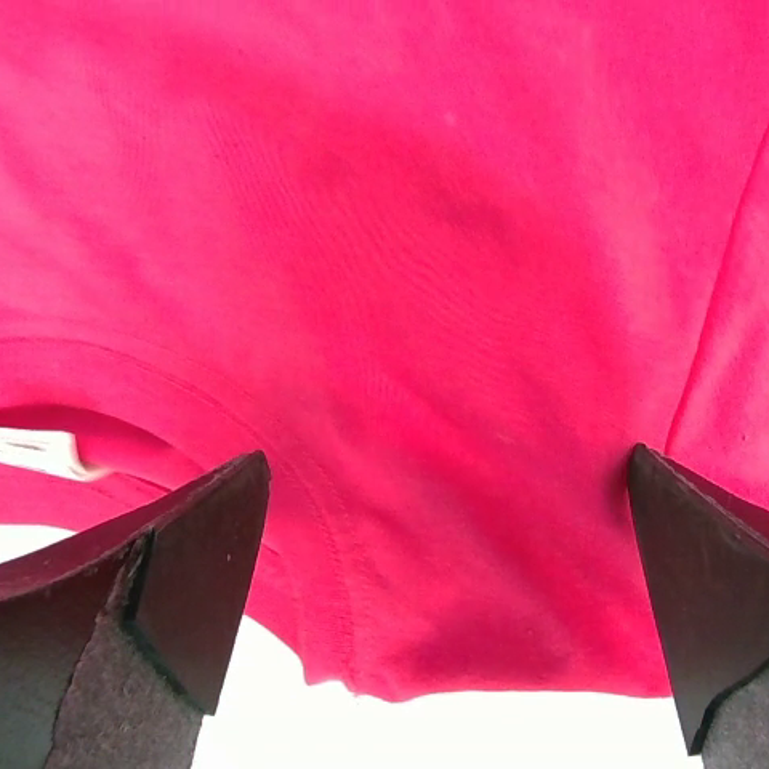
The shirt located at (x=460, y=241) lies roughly 5cm from the fingertips.
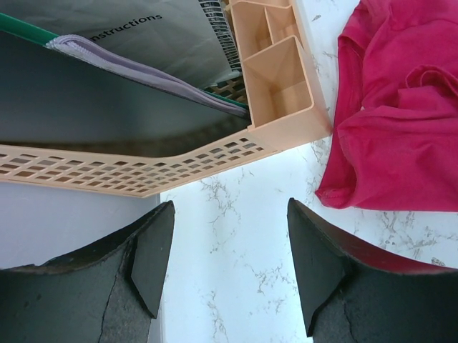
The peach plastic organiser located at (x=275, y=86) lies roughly 25cm from the fingertips.
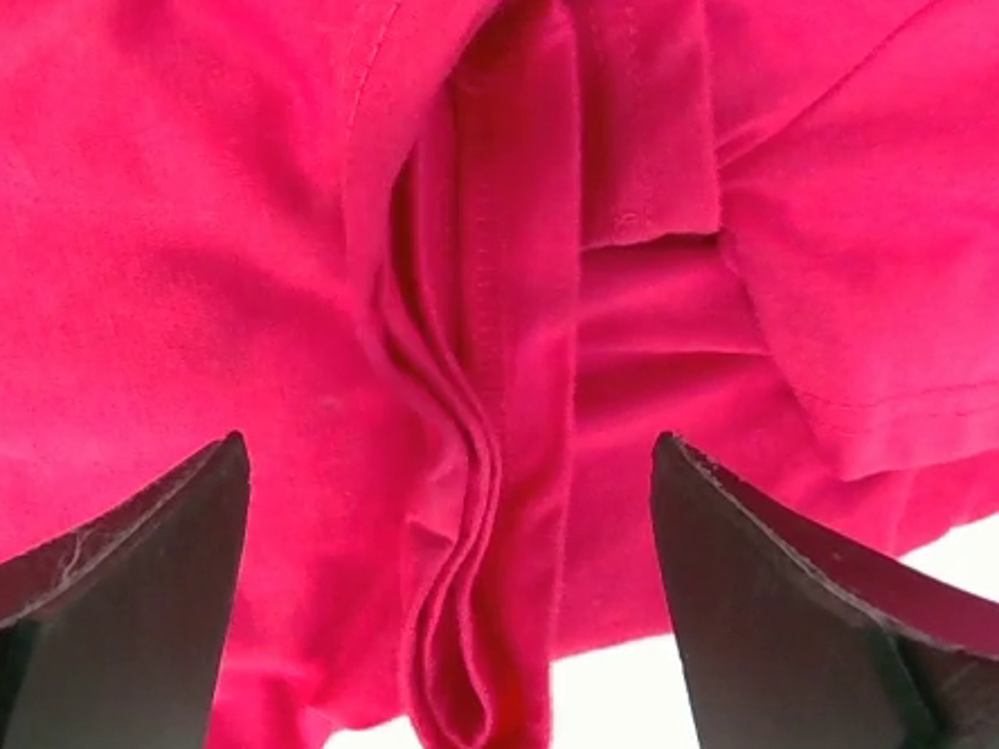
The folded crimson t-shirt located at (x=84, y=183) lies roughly 8cm from the fingertips.
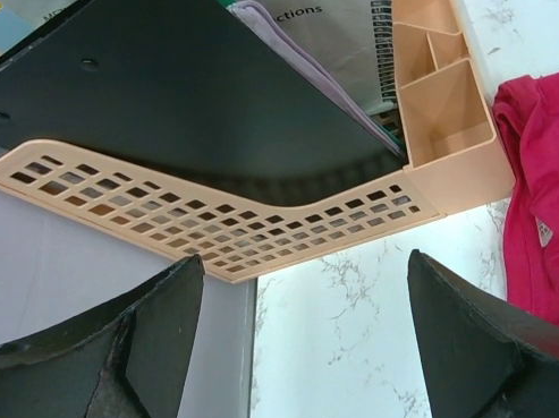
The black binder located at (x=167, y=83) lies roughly 14cm from the fingertips.
